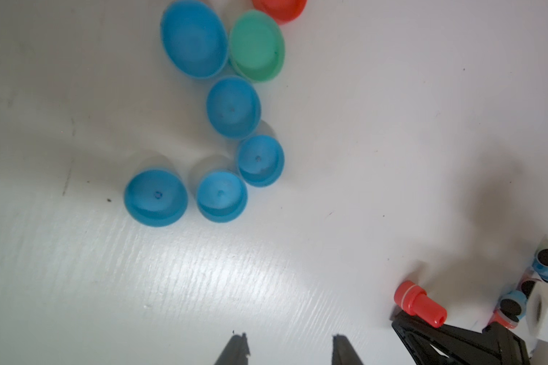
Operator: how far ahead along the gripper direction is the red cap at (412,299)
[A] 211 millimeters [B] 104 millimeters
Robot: [B]
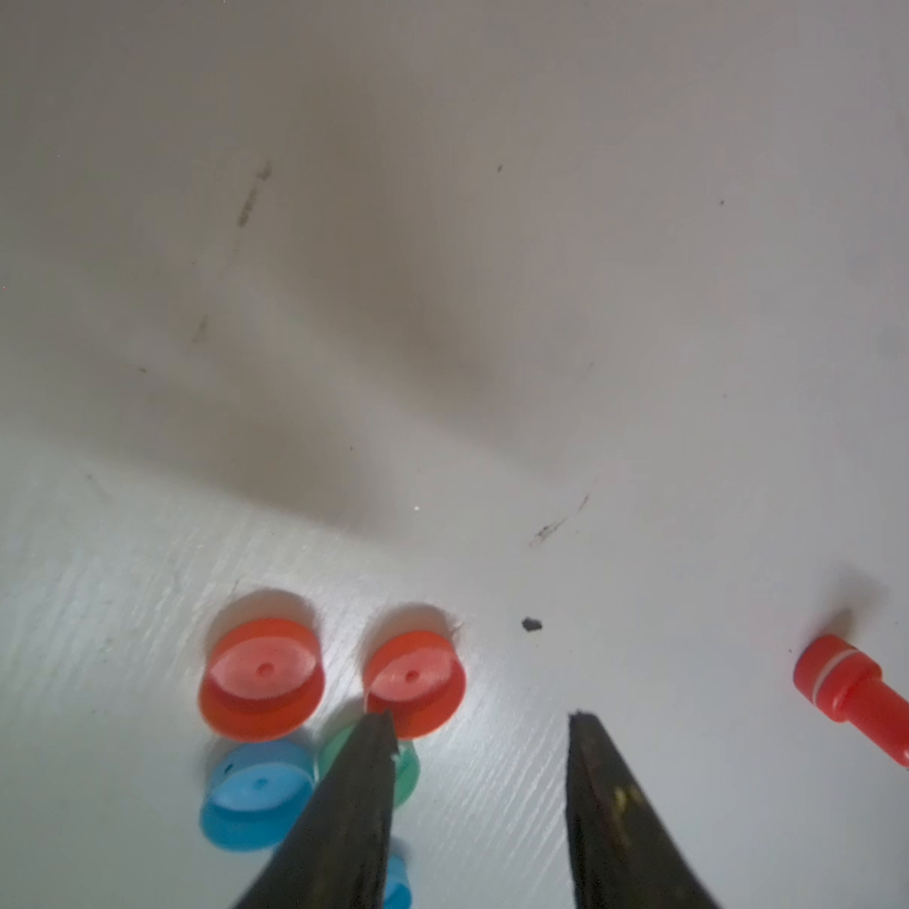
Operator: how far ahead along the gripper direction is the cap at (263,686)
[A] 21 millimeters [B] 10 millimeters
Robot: [A]
